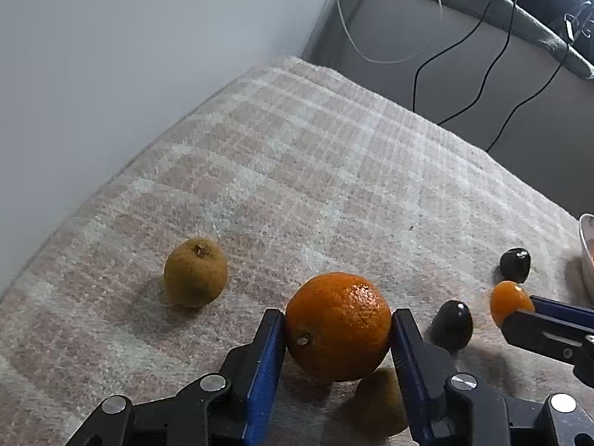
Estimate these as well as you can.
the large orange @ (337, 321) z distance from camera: 10.4 centimeters.
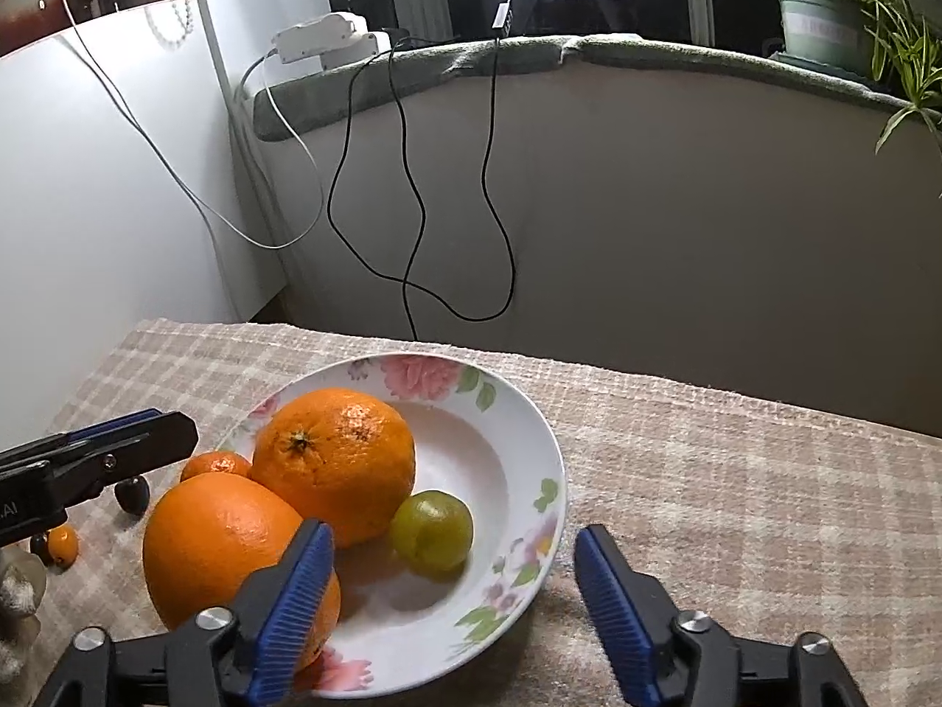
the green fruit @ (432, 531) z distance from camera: 17.3 centimeters.
